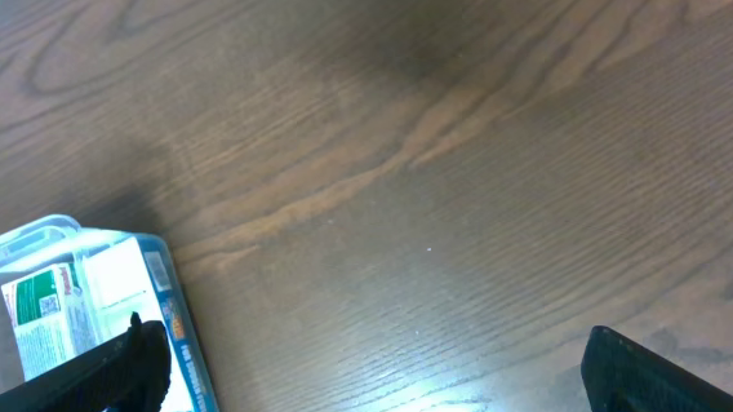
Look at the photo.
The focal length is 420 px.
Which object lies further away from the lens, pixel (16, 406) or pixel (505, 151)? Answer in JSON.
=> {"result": "pixel (505, 151)"}
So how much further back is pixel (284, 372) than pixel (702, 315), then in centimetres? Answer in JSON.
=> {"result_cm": 6.0}
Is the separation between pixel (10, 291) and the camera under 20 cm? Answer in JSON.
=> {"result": false}
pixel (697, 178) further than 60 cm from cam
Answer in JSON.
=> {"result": false}
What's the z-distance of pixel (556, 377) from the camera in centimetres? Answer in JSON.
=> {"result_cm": 29.1}
